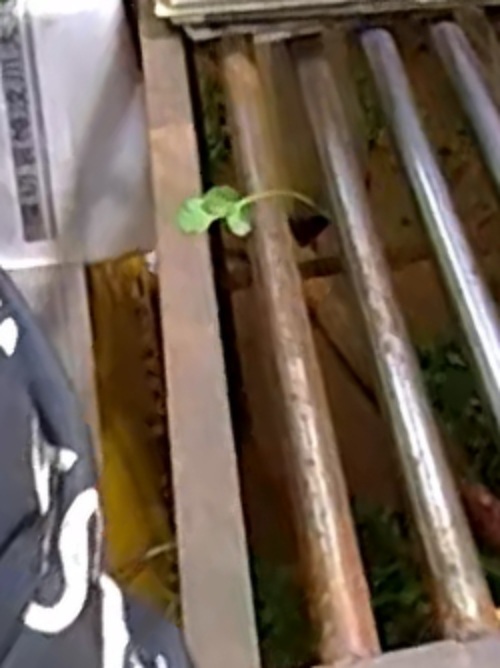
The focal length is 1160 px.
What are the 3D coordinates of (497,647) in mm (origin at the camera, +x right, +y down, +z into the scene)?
(94, 118, 456)

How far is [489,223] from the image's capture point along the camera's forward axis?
67.0 cm

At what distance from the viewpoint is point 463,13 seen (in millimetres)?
775

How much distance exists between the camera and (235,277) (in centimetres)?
62.9

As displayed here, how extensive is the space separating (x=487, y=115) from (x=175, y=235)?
207 millimetres

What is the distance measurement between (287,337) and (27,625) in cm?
29.7

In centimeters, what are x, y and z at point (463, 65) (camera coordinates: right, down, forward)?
(13.8, -17.4, 73.7)

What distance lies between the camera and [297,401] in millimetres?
561

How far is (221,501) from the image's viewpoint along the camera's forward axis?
20.49 inches

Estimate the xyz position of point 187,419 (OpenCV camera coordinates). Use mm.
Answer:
(-28, 38, 552)

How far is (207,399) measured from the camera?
0.560 m

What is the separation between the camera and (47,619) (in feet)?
1.015

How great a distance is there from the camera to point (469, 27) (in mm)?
780

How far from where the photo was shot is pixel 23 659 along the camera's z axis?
30.9 cm
